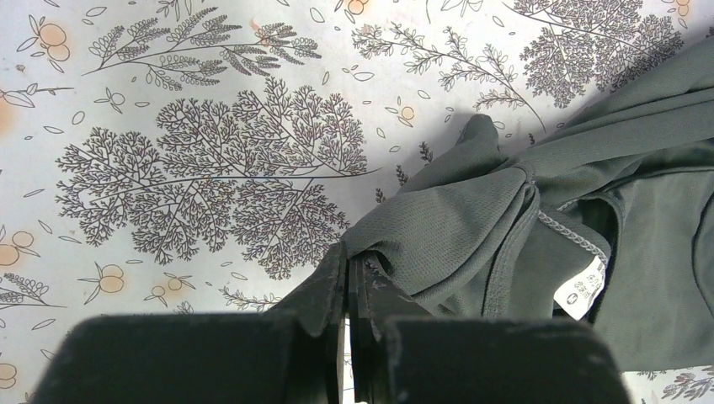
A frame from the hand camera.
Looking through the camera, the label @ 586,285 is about 18 cm away.
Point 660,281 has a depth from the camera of 23 cm.
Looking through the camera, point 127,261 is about 18 cm away.
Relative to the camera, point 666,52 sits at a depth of 24 cm.
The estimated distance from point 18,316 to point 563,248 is 27 cm.
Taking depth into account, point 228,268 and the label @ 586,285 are 19 cm apart.
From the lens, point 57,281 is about 18 cm away.
